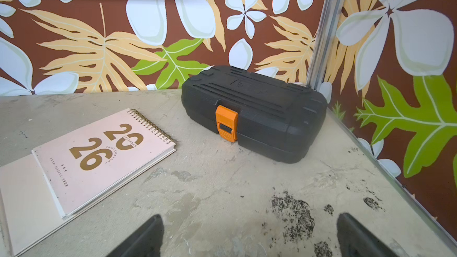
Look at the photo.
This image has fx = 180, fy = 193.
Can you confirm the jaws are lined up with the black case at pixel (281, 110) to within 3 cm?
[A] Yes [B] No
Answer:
[B] No
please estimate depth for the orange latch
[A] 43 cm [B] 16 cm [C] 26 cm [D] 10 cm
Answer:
[C] 26 cm
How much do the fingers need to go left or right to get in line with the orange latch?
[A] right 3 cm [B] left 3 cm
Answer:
[B] left 3 cm
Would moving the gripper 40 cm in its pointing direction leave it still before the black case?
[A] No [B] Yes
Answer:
[A] No
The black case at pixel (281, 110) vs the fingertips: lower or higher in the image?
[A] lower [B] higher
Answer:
[B] higher
